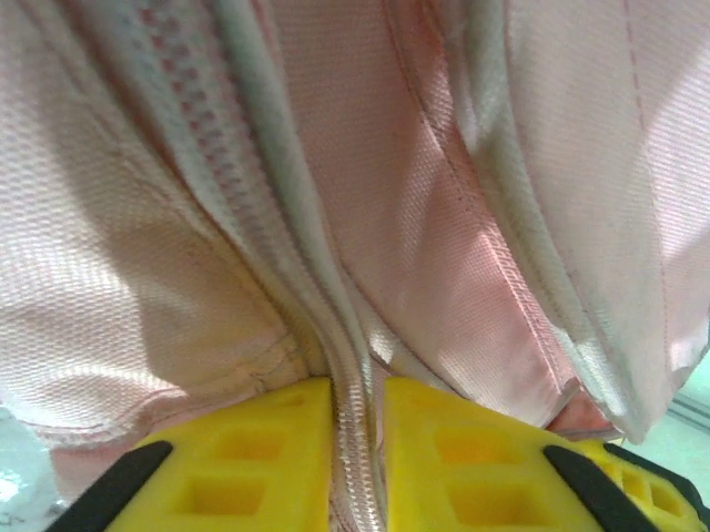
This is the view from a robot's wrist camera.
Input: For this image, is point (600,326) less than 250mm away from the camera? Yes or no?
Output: Yes.
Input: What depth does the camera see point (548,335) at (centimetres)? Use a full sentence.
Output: Seen from the camera, point (548,335) lies at a depth of 11.1cm.
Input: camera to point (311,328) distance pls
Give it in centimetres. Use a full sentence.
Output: Point (311,328) has a depth from the camera of 7.4cm.
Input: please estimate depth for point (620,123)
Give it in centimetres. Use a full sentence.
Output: Along the camera's viewing axis, point (620,123) is 8.2cm out.
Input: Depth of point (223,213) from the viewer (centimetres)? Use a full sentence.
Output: Point (223,213) appears at a camera distance of 6.0cm.
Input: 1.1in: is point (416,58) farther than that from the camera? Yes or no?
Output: Yes.
